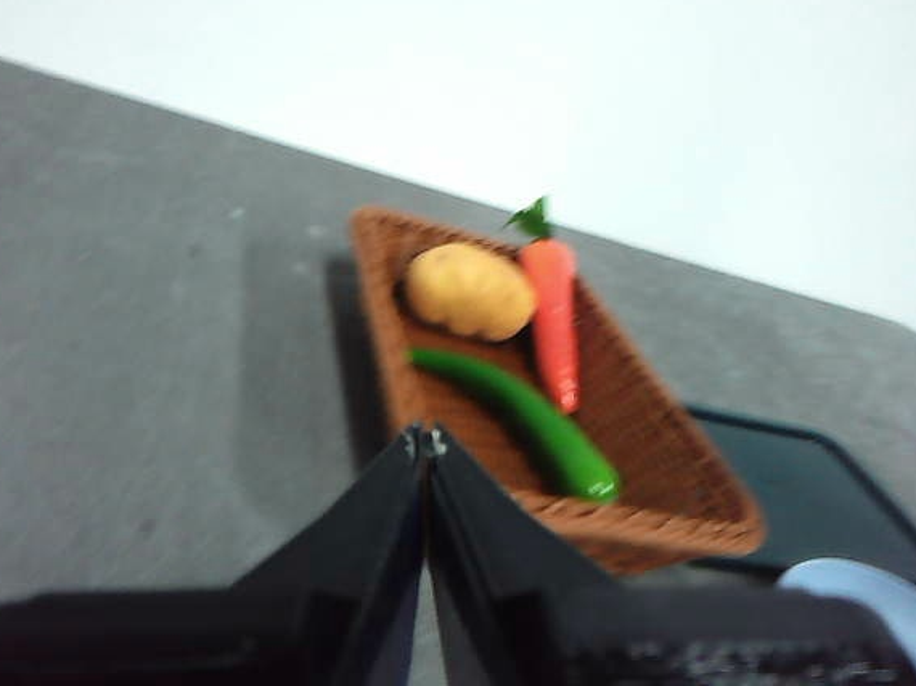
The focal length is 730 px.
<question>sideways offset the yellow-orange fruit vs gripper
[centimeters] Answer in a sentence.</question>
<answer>The left/right gap between the gripper fingers and the yellow-orange fruit measures 3.0 centimeters to the right.</answer>
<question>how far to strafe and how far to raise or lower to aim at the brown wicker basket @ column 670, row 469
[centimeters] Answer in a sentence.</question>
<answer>For a straight-on approach to the brown wicker basket, shift the end effector 14.0 centimeters to the right and 16.4 centimeters down.</answer>
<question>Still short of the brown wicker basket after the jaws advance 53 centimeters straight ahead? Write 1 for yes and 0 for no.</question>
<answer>0</answer>
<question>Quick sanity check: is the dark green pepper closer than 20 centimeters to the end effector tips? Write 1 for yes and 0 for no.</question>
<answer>0</answer>
